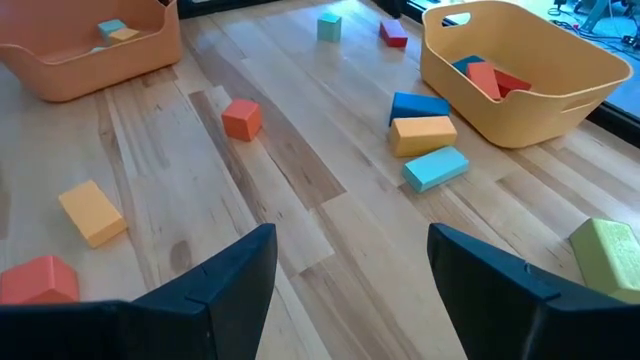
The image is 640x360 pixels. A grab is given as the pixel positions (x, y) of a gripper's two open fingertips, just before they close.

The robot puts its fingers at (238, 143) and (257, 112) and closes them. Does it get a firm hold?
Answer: Yes

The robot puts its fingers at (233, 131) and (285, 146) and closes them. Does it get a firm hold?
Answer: No

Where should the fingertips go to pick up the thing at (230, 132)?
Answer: [[214, 120], [273, 134]]

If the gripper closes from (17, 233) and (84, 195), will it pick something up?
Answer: No

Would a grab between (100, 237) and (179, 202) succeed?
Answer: No

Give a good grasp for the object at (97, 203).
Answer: [[64, 233], [125, 199]]

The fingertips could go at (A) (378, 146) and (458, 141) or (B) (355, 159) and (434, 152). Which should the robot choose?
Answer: A

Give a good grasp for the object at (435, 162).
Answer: [[381, 145], [457, 143]]

